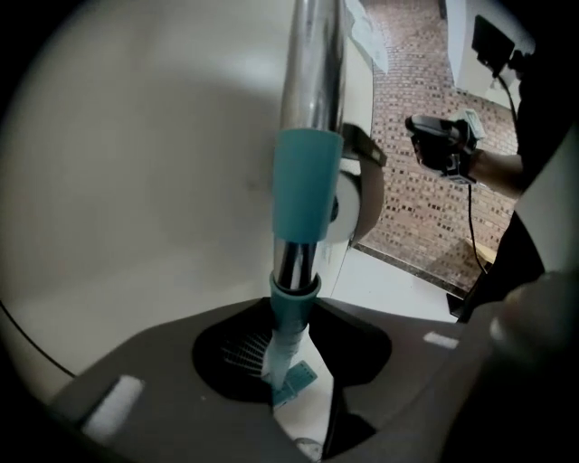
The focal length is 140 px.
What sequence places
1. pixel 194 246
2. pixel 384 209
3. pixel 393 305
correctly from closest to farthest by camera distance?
pixel 194 246
pixel 393 305
pixel 384 209

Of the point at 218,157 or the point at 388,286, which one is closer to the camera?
the point at 218,157

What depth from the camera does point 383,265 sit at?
1.721 metres

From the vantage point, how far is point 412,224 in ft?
4.667

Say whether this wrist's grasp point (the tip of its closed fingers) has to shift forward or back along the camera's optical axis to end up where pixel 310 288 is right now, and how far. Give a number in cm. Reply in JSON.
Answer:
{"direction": "back", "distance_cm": 3.2}

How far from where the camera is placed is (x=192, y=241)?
13.6cm

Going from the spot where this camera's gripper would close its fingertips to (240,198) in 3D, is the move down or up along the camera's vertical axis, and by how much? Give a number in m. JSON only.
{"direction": "up", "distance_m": 0.093}

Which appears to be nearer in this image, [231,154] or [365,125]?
[231,154]

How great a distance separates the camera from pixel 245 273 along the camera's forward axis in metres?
0.211

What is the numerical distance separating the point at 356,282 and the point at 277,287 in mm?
1690

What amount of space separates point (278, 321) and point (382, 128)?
2.221 metres

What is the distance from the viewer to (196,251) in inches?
5.62

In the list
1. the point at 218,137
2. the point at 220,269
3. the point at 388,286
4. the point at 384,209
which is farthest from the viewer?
the point at 384,209

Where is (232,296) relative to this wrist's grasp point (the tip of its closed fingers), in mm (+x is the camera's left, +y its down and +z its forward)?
(103, 58, 98)

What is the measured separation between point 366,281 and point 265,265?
5.447ft

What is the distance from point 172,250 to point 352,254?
2.147 metres

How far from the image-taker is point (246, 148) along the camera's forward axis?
140 millimetres

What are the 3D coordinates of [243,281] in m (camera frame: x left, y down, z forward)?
(0.076, 0.086, 0.214)

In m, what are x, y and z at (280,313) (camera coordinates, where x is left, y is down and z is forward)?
(0.006, 0.055, 0.082)

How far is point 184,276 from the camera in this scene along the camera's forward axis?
14.0 centimetres

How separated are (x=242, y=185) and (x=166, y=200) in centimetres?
8.5

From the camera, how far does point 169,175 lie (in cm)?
9.8

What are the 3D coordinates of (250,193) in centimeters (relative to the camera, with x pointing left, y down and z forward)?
(5.0, -4.7, 16.7)

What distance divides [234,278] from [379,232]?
2119 millimetres

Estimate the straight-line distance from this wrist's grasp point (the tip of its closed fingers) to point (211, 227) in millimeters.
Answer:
120

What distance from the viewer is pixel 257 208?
182 mm

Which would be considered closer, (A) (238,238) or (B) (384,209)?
(A) (238,238)
